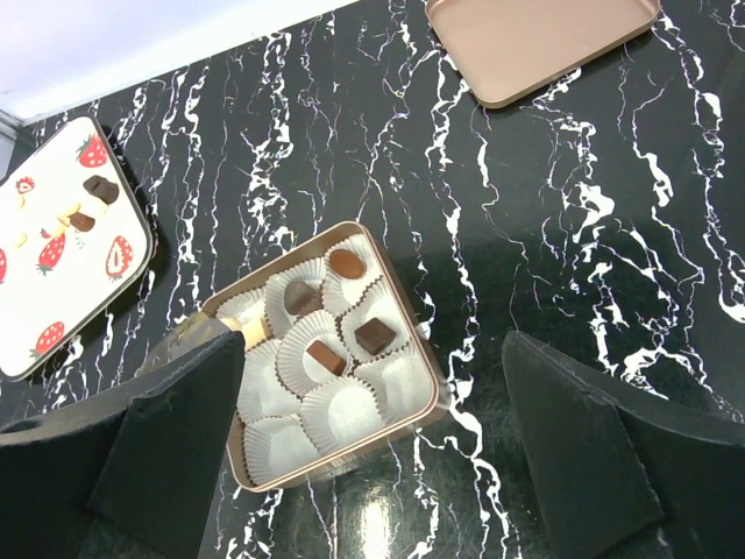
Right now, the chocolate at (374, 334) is 26.1 cm from the gripper tips.
